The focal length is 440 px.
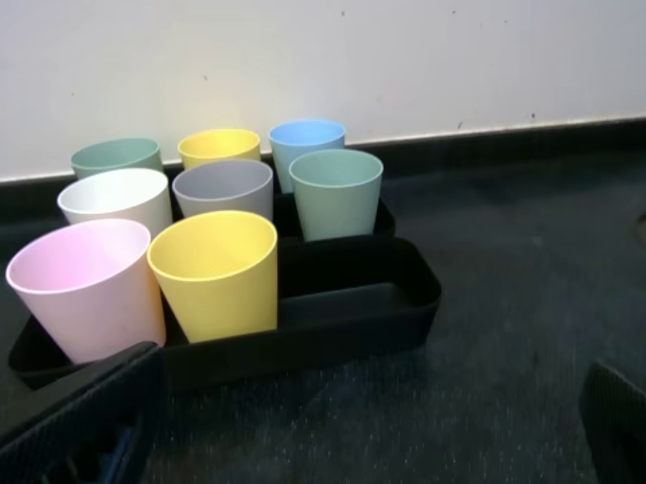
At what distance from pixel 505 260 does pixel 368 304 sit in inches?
5.34

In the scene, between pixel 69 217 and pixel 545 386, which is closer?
pixel 545 386

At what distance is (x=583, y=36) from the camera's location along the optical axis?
0.480 metres

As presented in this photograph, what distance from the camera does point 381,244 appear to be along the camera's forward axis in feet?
1.080

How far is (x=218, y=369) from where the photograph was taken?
266mm

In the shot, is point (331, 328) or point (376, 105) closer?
point (331, 328)

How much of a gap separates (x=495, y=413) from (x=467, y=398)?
0.018 meters

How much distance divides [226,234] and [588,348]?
0.255 meters

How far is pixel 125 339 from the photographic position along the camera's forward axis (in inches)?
10.23

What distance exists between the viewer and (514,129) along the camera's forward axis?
0.515 metres

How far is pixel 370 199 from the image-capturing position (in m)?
0.335

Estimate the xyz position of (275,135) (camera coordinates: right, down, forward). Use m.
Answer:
(-0.045, -0.103, 0.424)

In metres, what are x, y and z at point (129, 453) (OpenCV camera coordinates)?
(-0.041, 0.045, 0.095)

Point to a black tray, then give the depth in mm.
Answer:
(373, 316), 264 mm

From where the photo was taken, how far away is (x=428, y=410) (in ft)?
0.825

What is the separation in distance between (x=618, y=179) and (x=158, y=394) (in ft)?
1.858

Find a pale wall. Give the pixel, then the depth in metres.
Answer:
[469,69], 0.473 metres

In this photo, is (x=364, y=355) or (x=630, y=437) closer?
(x=630, y=437)

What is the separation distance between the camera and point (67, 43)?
0.399m
